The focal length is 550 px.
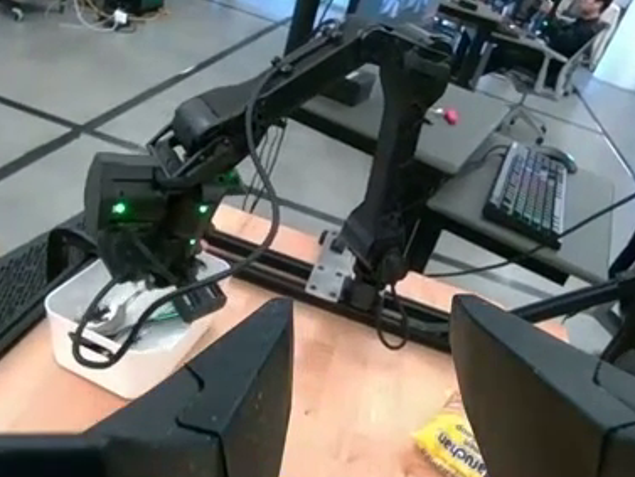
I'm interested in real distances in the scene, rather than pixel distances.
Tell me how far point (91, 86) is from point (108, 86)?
10.4 centimetres

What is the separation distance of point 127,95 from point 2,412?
10.296ft

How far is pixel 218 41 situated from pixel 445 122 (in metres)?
4.040

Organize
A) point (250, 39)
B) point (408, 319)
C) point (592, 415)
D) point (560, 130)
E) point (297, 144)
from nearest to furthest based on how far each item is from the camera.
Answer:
point (592, 415), point (408, 319), point (297, 144), point (560, 130), point (250, 39)

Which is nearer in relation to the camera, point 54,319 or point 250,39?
point 54,319

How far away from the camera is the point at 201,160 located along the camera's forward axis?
503 mm

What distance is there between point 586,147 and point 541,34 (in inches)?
43.40

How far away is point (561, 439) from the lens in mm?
68

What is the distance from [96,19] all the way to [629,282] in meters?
4.725

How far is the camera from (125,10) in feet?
15.266

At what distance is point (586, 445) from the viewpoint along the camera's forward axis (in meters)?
0.062

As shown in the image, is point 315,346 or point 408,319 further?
point 408,319

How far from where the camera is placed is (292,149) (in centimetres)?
325.0

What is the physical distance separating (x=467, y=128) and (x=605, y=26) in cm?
399.9

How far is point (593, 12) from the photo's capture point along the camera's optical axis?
4.276 metres

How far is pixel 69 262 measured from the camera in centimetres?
76.0

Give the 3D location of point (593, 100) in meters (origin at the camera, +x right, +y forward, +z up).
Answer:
(2.517, 4.900, 1.261)

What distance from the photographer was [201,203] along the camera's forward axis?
1.777 feet

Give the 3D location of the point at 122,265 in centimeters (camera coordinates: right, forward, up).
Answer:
(-19.6, 54.7, -2.7)

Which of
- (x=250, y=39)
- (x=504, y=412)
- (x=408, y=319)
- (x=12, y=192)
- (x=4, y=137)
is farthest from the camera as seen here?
(x=250, y=39)

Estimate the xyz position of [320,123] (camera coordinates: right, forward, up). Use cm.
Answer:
(0.7, 111.7, 23.7)

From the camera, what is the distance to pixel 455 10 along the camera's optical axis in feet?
10.815

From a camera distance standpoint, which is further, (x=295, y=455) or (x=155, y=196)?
(x=295, y=455)
